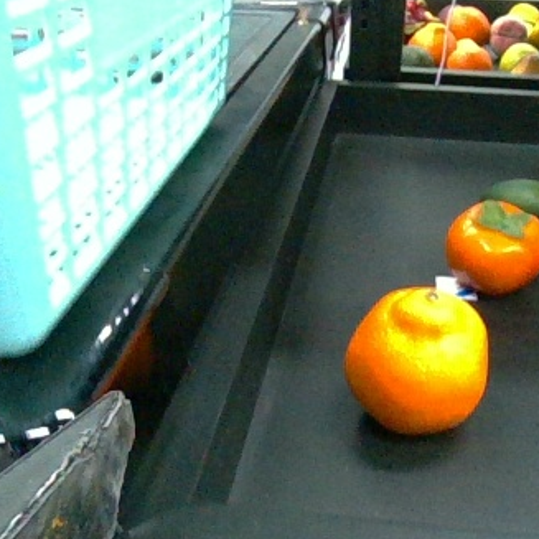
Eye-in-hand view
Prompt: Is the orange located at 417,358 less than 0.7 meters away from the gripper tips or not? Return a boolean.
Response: true

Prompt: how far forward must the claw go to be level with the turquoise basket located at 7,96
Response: approximately 11.6 centimeters

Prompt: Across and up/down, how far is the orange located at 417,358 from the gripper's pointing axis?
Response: right 4.5 centimeters and down 18.1 centimeters

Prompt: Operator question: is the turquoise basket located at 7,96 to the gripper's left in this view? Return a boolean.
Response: true

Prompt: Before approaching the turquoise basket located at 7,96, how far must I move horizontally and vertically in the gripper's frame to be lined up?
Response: left 10.4 centimeters and up 2.1 centimeters

